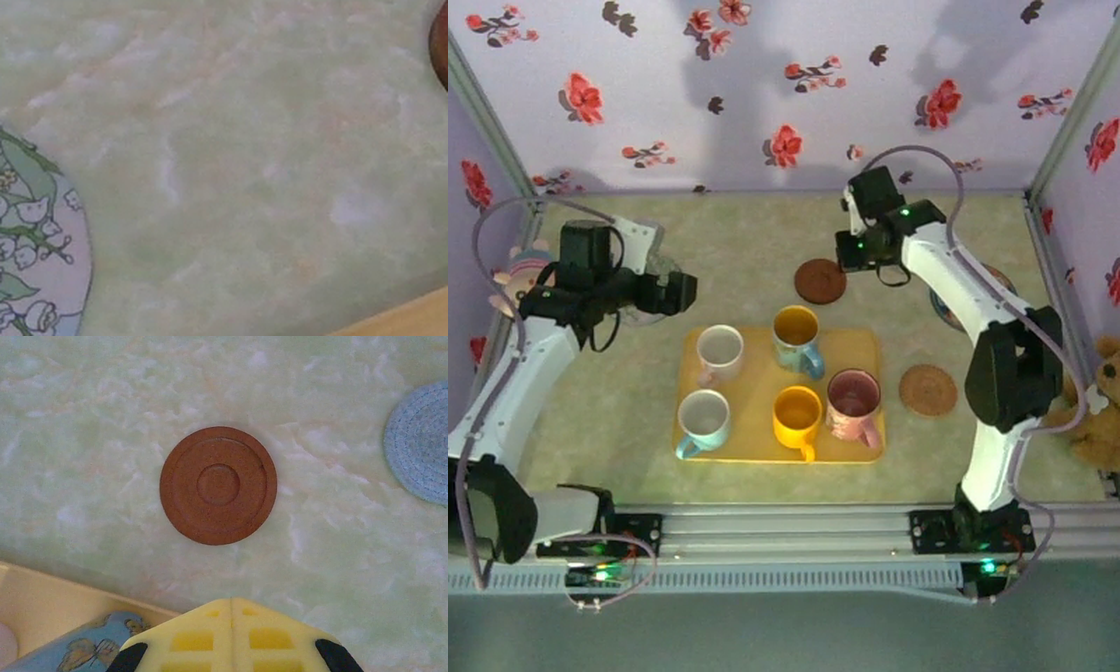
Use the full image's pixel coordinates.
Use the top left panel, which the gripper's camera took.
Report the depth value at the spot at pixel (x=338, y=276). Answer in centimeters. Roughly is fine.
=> 33 centimeters
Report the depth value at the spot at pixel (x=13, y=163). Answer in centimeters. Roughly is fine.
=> 34 centimeters
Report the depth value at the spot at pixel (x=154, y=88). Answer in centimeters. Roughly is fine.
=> 37 centimeters
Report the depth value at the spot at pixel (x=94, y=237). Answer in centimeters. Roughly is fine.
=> 33 centimeters
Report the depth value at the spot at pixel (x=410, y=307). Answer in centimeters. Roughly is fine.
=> 31 centimeters
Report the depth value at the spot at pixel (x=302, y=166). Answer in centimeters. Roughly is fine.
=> 36 centimeters
